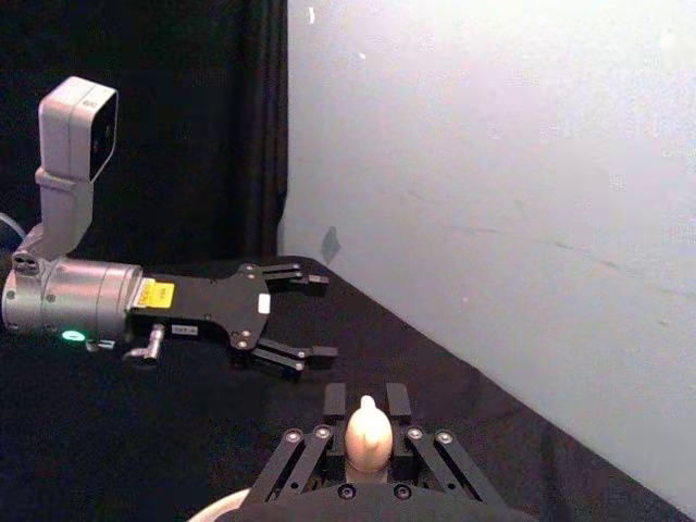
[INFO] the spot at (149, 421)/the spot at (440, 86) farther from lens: The spot at (440, 86).
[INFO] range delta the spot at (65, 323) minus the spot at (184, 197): -61cm.
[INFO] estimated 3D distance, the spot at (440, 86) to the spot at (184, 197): 59cm.
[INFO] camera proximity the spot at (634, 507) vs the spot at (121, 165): The spot at (634, 507).
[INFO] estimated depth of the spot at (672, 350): 35cm.
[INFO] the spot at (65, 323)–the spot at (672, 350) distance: 46cm.
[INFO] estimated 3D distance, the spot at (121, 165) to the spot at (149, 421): 60cm.
